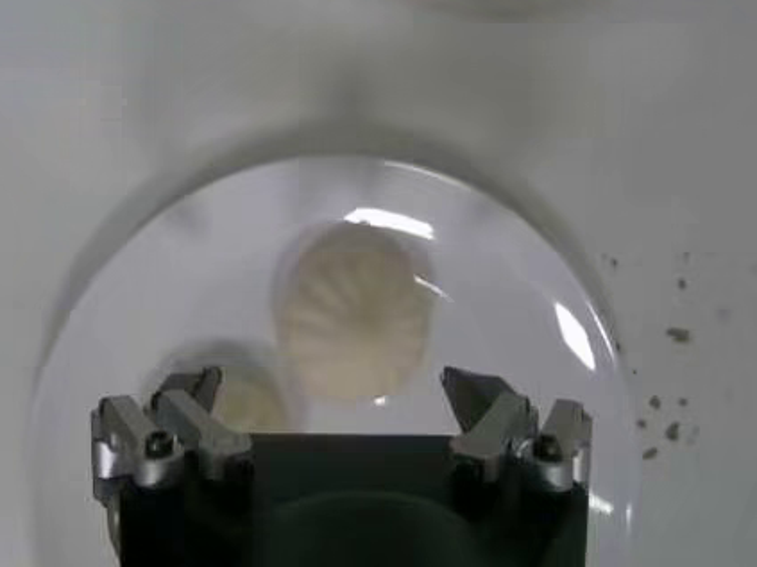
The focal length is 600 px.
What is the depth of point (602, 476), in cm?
31.7
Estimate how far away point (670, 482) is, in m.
0.329
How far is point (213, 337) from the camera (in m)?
0.306
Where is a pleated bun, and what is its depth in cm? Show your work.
Position in the image: (351, 312)
Edge pixels: (330, 398), (378, 229)
Apparent size = sqrt((378 - 330)^2 + (398 - 229)^2) = 176 px
Physical size: about 9.2 cm
Distance = focal length * physical size / apparent size = 600 * 9.2 / 176 = 31.4 cm
